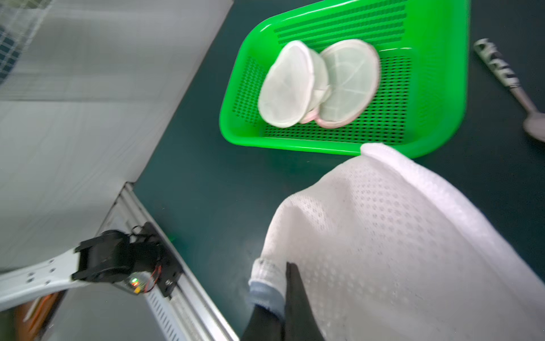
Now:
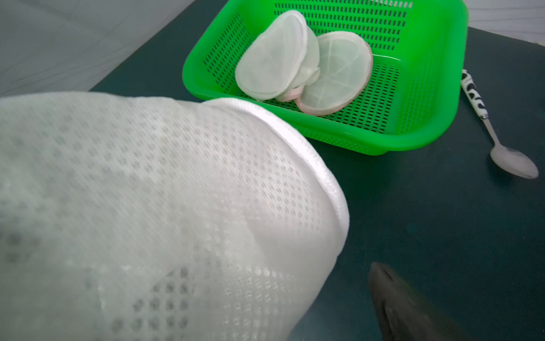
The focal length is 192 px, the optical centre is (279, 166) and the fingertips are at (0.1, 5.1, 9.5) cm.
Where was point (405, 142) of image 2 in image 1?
[422, 148]
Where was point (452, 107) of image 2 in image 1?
[459, 103]
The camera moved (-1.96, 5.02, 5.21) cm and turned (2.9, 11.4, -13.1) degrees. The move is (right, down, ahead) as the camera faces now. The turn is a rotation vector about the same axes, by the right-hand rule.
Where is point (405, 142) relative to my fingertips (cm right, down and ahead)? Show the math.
Match in image 1: (422, 148)
Lens distortion: small
Corrected for the turn = (422, 148) rotated by (-2.9, -11.4, 13.1) degrees = (369, 184)
Disparity in y = 184 - 142 = 42 px
Pixels from centre = 184 - 166 = 18 px
Depth = (focal length * move down - pixels from centre * move ahead) / disparity = (192 * 5.02 - 18 * 5.21) / 42 = (963.84 - 93.78) / 42 = 870.06 / 42 = 20.7 cm
Right of the camera ≈ 13.6 cm
Down from the camera ≈ -2.4 cm
From the fingertips = (right, down, depth) - fingertips = (13.6, -2.4, 20.7) - (0.1, 5.1, 9.5) = (13.5, -7.5, 11.2) cm
Would closing now pinch that exact spot? no
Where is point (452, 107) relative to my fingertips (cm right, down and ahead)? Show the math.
Match in image 1: (459, 103)
Lens distortion: small
Corrected for the turn = (459, 103) rotated by (-2.9, -11.4, 13.1) degrees = (403, 154)
Disparity in x = 403 - 452 = -49 px
Pixels from centre = 403 - 279 = 124 px
Depth = (focal length * move right - pixels from centre * move ahead) / disparity = (192 * (-1.96) - 124 * 5.21) / (-49) = (-376.32 - 646.04) / (-49) = -1022.36 / (-49) = 20.9 cm
Right of the camera ≈ 18.9 cm
Down from the camera ≈ -5.9 cm
From the fingertips = (right, down, depth) - fingertips = (18.9, -5.9, 20.9) - (0.1, 5.1, 9.5) = (18.8, -11.0, 11.4) cm
Would closing now pinch that exact spot? no
